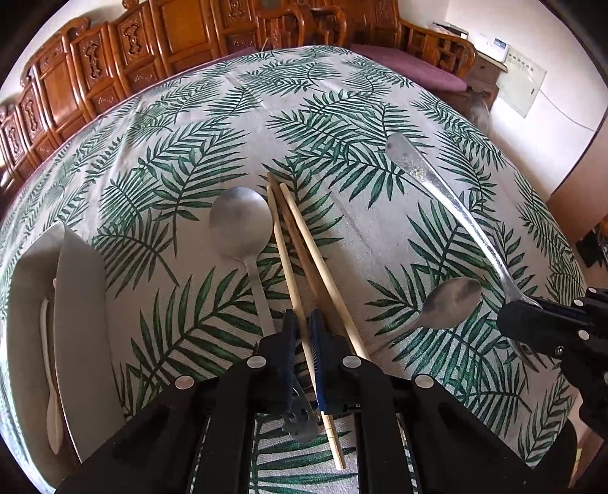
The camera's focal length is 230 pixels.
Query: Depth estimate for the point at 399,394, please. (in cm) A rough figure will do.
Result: 6cm
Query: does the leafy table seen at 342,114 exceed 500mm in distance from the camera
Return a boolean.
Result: false
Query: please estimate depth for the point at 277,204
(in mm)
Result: 169mm
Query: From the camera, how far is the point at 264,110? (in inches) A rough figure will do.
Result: 9in
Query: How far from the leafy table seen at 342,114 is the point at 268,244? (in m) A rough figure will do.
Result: 0.18m
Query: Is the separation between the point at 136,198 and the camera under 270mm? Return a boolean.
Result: true
